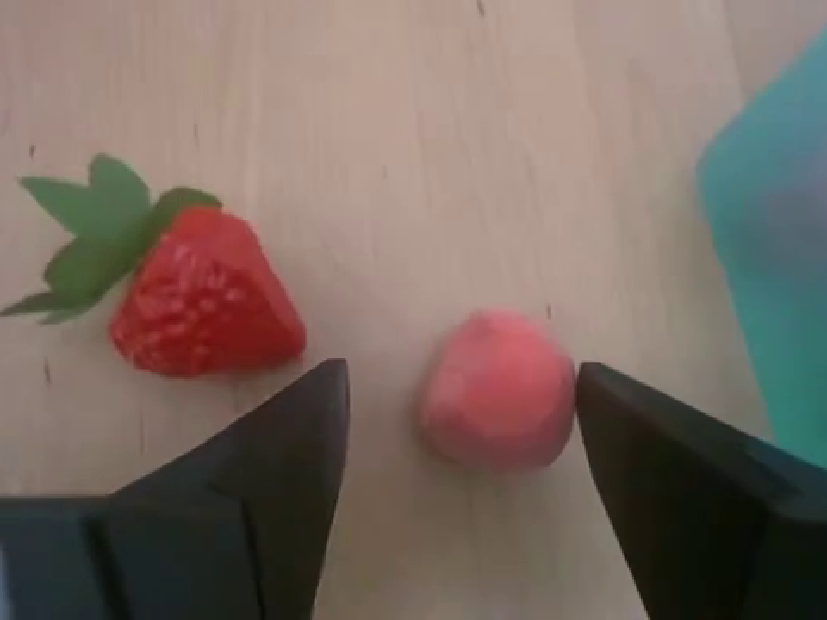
The pink fruit located at (498, 396) is the target. Which way does the red strawberry located at (207, 319) have to move in the image to reach it, right or left?
right
Gripper should approach the red strawberry located at (207, 319). Up or down in the image?
up
